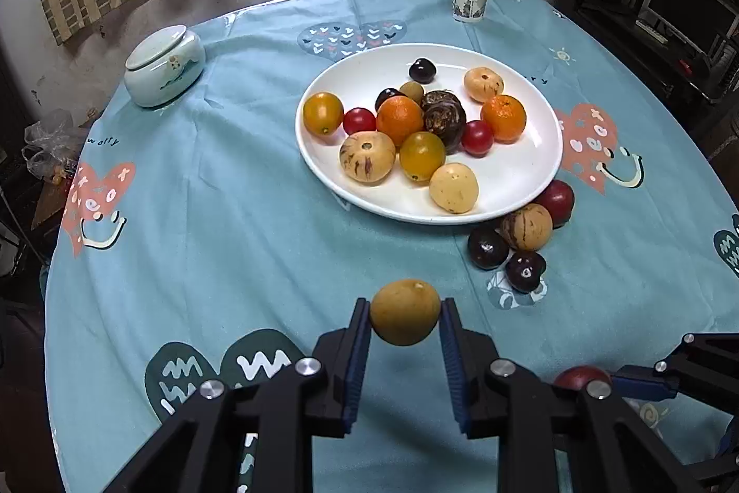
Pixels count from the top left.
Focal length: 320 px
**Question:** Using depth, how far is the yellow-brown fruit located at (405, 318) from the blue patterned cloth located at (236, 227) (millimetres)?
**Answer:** approximately 203 mm

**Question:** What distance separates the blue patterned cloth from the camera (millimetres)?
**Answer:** approximately 249 mm

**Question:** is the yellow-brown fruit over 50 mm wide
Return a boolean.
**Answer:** false

